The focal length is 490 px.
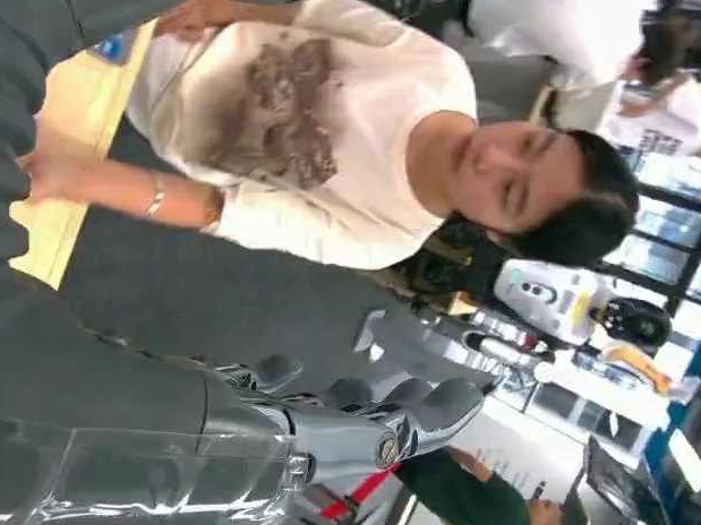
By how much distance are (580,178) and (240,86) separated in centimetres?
58.8

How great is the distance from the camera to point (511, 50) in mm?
1926

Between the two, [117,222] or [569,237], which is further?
[117,222]

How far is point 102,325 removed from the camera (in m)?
1.584

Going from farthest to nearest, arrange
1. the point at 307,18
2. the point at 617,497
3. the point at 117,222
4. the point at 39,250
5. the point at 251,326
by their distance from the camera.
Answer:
the point at 617,497
the point at 251,326
the point at 117,222
the point at 307,18
the point at 39,250

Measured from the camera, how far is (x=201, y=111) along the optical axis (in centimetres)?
85.3

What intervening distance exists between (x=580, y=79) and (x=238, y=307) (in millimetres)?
1714

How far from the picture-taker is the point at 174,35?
0.820m

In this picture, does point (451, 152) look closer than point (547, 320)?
Yes

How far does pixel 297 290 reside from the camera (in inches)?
99.34

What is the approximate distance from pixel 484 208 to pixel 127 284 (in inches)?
52.73

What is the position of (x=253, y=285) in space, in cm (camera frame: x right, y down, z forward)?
(-43.3, 10.3, 218.9)

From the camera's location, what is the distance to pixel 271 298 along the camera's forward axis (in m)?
2.336

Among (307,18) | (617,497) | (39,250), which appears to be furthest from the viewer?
(617,497)

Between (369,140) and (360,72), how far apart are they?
117mm

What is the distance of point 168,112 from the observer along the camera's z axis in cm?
84.4

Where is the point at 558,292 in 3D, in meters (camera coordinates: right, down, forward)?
(0.744, 0.107, 1.734)

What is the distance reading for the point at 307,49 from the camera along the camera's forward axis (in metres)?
0.828

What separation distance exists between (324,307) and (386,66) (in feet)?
6.987

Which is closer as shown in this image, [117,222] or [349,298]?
[117,222]

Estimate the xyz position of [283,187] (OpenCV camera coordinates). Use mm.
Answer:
(-112, -126, 826)

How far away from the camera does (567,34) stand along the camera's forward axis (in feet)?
5.779

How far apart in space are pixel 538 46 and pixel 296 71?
4.582 feet
